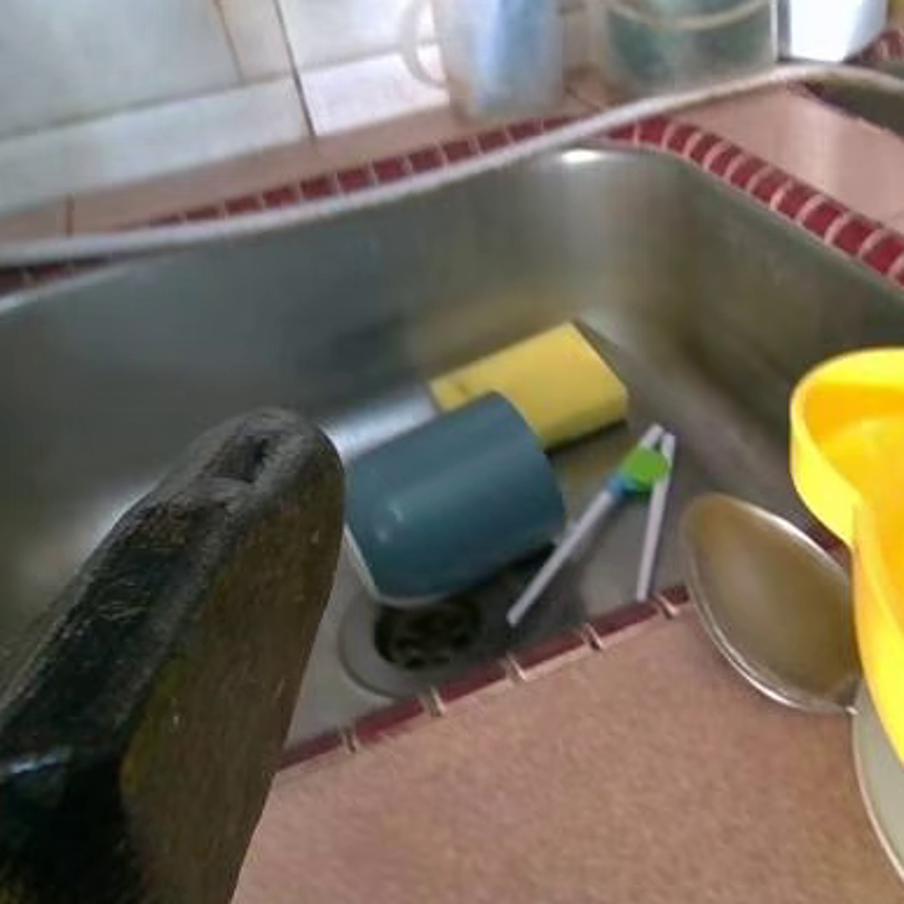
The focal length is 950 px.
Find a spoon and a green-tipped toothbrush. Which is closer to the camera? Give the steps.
Spoon: pixel (771, 603), depth ≈ 21.0 cm
Green-tipped toothbrush: pixel (607, 507), depth ≈ 48.0 cm
Compare the depths: 21.0 < 48.0
Closer: spoon
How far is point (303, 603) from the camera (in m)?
0.09
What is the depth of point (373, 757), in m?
0.20
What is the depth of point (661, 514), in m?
0.48
